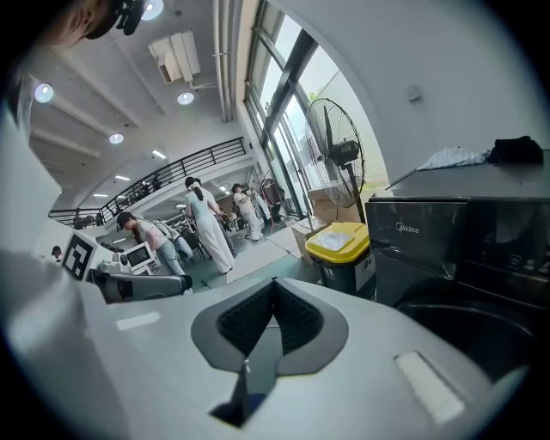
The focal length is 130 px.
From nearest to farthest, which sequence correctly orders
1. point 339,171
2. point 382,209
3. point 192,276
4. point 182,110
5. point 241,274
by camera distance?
point 382,209, point 339,171, point 241,274, point 192,276, point 182,110

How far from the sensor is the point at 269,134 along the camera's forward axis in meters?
3.038

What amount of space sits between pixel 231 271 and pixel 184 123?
19.319 ft

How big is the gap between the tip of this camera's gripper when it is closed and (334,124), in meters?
0.912

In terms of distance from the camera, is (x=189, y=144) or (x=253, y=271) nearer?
(x=253, y=271)

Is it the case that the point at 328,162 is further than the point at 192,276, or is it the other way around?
the point at 192,276

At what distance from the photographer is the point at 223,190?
5.351 metres

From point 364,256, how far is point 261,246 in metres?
2.189

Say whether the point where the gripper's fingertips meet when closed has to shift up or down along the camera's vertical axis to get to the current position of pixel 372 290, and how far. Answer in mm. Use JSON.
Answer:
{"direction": "down", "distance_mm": 443}

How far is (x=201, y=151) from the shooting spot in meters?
4.353

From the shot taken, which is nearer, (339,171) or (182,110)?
(339,171)

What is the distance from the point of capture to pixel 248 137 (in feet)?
13.078

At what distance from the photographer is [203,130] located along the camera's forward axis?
13.890 ft

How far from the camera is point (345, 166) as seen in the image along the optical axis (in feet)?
2.754

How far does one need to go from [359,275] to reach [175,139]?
6.548m

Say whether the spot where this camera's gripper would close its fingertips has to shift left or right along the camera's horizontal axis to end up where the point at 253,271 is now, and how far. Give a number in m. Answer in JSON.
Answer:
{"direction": "left", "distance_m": 0.305}

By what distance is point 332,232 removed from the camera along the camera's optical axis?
0.828 metres

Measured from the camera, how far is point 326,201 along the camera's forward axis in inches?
54.04

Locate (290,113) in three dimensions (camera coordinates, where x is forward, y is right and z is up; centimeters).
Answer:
(200.7, 28.3, 185.3)

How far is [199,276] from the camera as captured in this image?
211.2cm

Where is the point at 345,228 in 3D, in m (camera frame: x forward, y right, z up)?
(0.803, 0.473, -0.088)

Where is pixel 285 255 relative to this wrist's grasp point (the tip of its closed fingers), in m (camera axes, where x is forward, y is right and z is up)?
(1.779, 0.162, -0.557)

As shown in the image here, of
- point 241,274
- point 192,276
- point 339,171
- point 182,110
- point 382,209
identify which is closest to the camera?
point 382,209

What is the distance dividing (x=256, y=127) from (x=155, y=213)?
222.82 inches

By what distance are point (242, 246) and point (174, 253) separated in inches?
63.68

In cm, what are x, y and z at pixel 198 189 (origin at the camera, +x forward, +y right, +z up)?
(168.0, -109.5, 36.6)

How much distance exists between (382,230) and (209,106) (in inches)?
261.65
